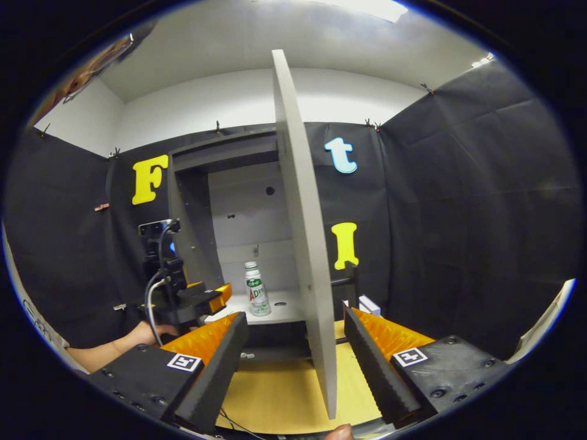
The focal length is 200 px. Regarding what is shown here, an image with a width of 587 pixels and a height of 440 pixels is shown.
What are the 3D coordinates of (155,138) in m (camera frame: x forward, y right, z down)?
(0.820, -0.784, -0.536)

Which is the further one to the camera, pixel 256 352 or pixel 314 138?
pixel 314 138

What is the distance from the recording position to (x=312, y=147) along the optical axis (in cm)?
102.8

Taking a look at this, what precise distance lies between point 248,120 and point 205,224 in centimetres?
74.1

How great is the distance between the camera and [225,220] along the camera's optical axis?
0.777 meters

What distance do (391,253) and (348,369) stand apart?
2.620 ft

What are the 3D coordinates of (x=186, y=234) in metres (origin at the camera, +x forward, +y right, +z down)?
(0.536, -0.328, 0.048)

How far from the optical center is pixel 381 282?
1040 mm

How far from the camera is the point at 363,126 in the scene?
1.090 meters

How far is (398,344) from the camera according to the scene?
0.249 ft

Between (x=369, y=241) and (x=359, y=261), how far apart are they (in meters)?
0.142

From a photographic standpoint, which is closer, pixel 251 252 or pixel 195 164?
pixel 195 164

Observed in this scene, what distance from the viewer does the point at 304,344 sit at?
64.3 cm

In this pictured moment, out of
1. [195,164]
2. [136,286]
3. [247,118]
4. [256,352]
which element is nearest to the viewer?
[195,164]

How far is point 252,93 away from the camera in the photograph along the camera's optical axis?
0.997 m

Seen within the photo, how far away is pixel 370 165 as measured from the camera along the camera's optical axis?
1.065 metres

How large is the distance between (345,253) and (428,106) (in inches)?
38.81

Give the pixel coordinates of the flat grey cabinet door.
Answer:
(306,244)

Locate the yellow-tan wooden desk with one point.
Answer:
(285, 391)
